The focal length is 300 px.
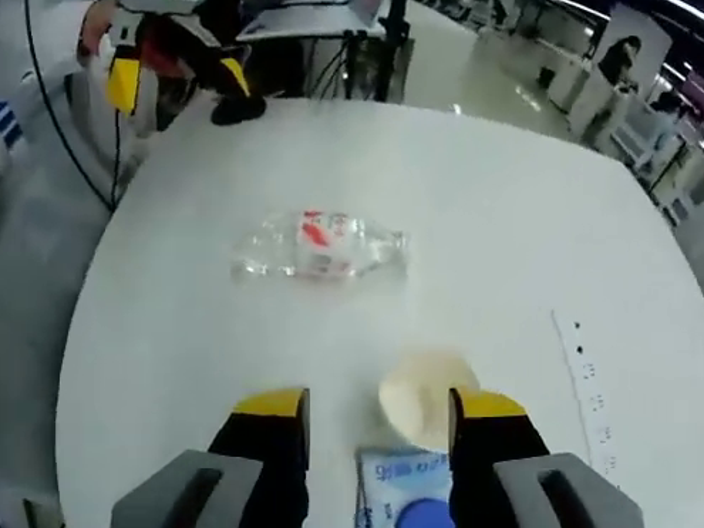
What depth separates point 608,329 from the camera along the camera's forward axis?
28.7 cm

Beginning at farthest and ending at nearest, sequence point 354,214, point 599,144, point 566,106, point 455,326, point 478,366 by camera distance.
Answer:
point 566,106 > point 599,144 > point 354,214 > point 455,326 > point 478,366

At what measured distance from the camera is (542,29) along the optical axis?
2.846 metres

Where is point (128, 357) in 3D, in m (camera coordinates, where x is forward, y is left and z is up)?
(0.228, 0.224, -0.095)

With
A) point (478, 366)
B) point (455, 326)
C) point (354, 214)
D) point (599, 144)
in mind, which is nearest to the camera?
point (478, 366)

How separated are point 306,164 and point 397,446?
0.363 m

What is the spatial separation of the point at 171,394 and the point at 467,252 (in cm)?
35.1

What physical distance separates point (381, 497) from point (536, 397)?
17.9cm

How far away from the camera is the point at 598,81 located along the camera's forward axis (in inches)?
75.41

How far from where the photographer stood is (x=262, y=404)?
0.296ft

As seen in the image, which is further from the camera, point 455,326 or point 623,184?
point 623,184

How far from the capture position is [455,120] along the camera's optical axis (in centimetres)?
53.8

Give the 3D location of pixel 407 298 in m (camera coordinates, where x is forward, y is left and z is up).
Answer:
(0.298, -0.056, -0.034)

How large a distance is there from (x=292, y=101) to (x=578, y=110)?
11.360ft

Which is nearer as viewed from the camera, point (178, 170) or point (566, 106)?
point (178, 170)

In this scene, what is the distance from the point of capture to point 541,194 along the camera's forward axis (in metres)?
0.429

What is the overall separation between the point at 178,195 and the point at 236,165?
0.311ft

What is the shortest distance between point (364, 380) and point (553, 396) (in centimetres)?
20.1

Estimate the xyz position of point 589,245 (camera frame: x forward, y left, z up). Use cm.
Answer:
(37.3, -38.0, 2.7)

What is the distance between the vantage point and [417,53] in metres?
1.445

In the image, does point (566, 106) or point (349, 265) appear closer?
point (349, 265)

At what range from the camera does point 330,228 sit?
0.878 feet

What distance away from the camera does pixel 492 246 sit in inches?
13.74
